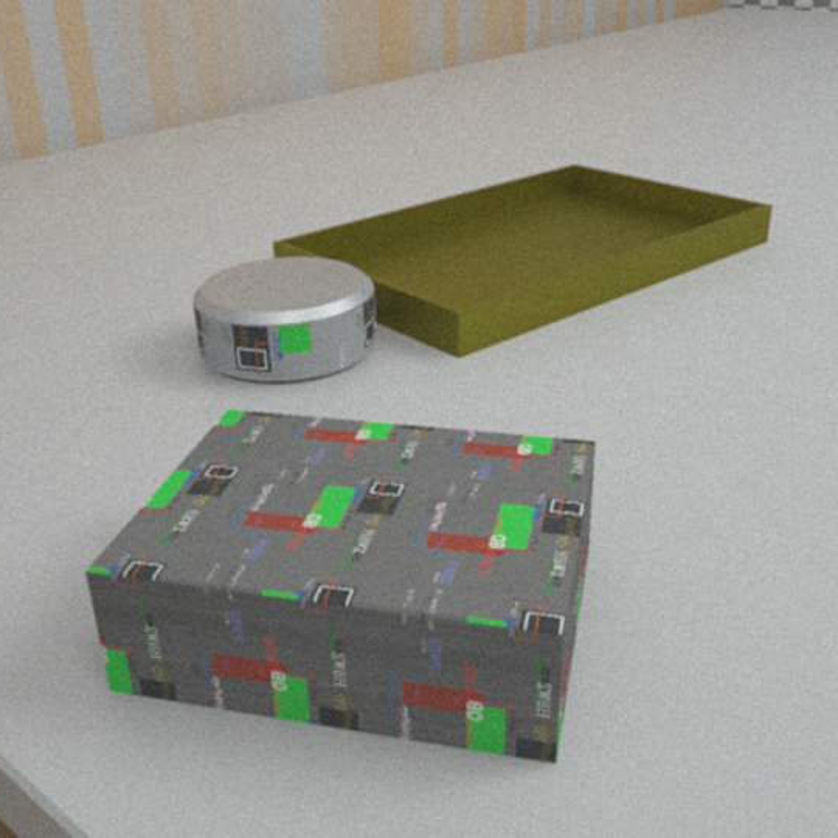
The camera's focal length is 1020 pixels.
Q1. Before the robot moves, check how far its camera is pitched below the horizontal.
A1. 27°

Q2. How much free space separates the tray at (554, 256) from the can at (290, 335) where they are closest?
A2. 0.011 m

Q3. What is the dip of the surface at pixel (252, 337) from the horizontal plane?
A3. 90°

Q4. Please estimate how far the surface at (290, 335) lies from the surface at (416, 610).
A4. 0.225 m

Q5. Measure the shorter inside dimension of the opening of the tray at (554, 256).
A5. 0.148 m

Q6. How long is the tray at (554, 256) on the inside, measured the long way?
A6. 0.246 m

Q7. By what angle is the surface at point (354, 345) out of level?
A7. 90°

